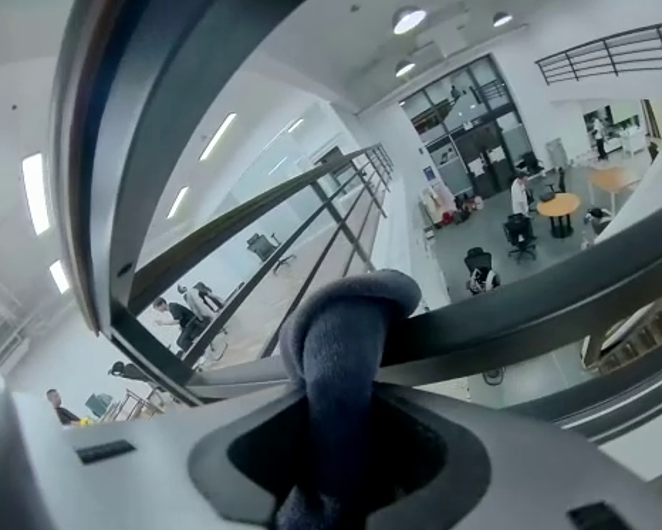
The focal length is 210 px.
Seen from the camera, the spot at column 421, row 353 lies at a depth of 0.12 metres.
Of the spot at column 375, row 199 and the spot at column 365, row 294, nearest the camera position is the spot at column 365, row 294.
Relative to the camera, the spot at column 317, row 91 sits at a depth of 3.04 metres.
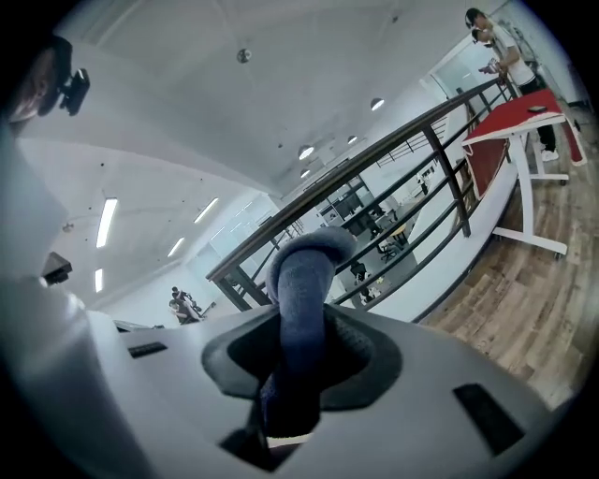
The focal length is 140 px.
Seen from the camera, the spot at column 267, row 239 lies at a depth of 0.72 metres.
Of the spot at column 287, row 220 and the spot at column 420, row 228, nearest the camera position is the spot at column 287, row 220.
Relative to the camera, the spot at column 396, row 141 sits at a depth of 0.60 metres.
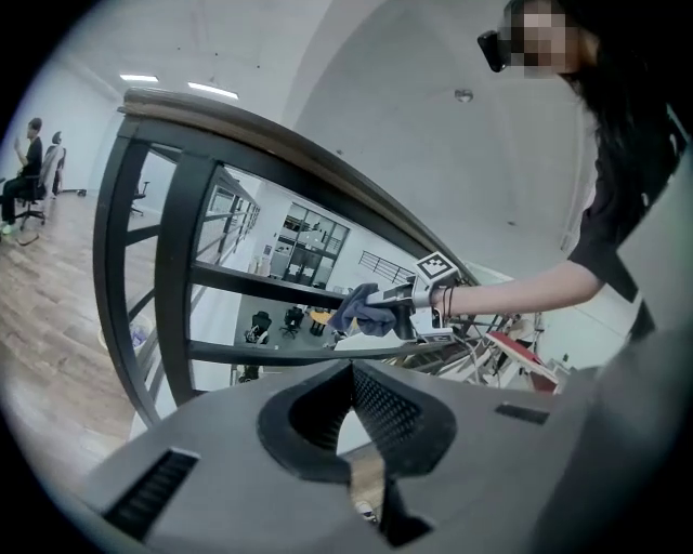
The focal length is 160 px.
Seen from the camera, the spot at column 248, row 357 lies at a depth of 0.31 metres.
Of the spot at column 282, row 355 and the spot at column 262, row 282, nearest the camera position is the spot at column 262, row 282.
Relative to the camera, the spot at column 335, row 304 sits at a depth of 0.36 metres.
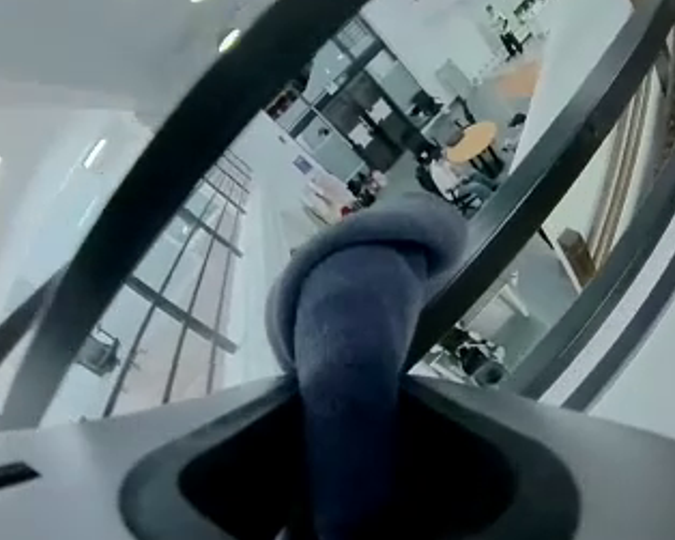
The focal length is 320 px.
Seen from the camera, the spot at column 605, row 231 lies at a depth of 2.29 metres.
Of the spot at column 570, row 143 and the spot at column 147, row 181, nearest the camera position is the spot at column 147, row 181.
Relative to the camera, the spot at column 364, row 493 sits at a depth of 0.09 metres.
